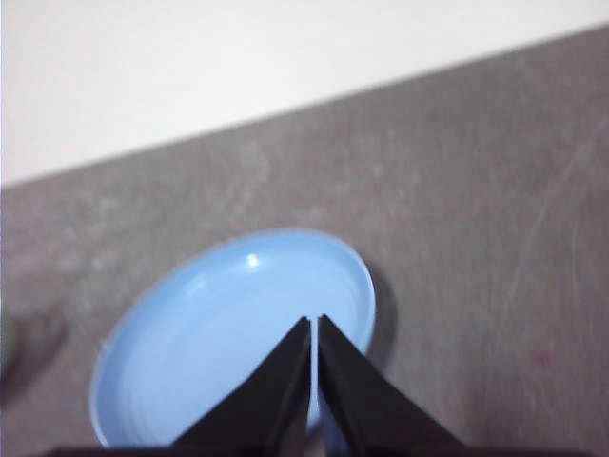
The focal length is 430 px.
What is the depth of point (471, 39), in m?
0.63
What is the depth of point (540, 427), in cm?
20.5
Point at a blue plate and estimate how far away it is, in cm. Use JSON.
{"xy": [200, 332], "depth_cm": 33.4}
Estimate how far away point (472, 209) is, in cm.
35.8
